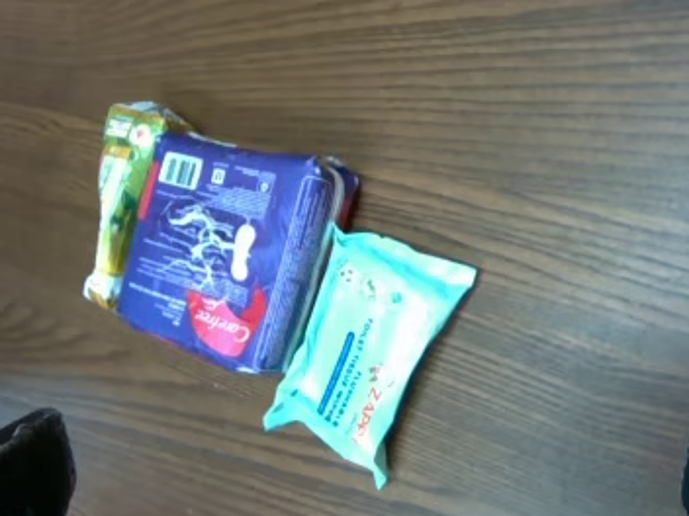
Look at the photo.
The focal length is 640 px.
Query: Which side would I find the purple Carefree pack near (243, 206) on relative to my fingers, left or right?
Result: left
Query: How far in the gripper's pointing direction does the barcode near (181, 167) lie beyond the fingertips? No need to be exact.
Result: 29 centimetres
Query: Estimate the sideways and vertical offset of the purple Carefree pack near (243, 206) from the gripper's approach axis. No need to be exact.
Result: left 7 centimetres, then down 7 centimetres
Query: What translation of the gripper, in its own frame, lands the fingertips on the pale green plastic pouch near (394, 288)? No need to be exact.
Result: right 1 centimetre, then down 11 centimetres, then forward 22 centimetres
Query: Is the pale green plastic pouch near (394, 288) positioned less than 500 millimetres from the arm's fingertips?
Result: yes
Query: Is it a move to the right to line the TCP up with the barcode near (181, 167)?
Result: no
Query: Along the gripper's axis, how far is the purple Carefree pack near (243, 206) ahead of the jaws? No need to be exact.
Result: 25 centimetres
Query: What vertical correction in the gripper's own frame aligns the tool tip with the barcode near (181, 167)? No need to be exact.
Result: down 6 centimetres
